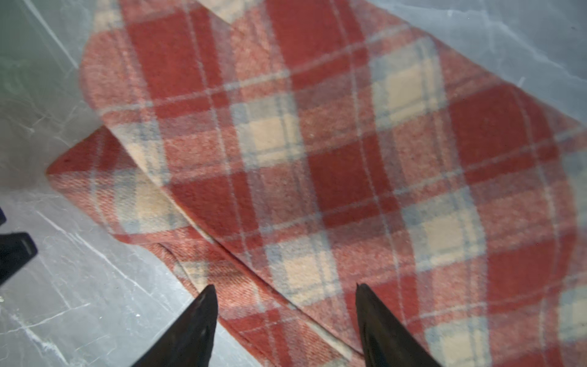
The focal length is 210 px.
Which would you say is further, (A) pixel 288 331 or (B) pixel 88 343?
(B) pixel 88 343

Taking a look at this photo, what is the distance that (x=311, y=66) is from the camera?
127 millimetres

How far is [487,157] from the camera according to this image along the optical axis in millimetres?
129

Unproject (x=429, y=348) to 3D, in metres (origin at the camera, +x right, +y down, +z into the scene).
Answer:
(0.109, 0.122, 0.157)

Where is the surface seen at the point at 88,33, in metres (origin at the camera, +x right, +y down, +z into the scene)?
(-0.164, -0.112, 0.171)

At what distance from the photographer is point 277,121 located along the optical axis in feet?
0.454

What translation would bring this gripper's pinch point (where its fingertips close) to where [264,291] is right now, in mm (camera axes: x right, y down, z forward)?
(-14, 23, 49)

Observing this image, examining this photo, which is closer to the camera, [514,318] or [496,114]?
[496,114]

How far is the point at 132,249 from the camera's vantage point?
7.11 inches

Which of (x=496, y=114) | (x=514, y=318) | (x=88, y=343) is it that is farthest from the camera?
(x=88, y=343)

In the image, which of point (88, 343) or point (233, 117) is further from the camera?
point (88, 343)

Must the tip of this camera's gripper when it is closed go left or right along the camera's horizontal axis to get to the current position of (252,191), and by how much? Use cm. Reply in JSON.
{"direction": "left", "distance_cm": 2.2}

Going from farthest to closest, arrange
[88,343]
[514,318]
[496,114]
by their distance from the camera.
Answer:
[88,343]
[514,318]
[496,114]

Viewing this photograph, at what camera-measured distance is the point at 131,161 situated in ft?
0.476

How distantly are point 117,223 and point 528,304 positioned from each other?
0.289 meters

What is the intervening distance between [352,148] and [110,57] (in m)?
0.161

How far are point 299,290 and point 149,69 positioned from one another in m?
0.165

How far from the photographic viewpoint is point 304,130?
0.461 feet

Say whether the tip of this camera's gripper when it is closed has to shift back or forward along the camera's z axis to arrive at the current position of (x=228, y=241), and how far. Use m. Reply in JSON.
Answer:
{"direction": "forward", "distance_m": 0.044}

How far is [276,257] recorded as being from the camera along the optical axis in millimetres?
141

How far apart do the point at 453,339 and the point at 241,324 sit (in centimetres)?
16.3

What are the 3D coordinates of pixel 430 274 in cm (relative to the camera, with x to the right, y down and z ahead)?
(10.0, 6.2, 14.2)

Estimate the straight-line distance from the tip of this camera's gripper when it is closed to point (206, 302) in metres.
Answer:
0.033

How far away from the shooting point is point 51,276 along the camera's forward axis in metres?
0.187

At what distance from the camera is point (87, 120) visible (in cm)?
17.6

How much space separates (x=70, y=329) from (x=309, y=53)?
0.985ft

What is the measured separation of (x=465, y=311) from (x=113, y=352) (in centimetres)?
29.7
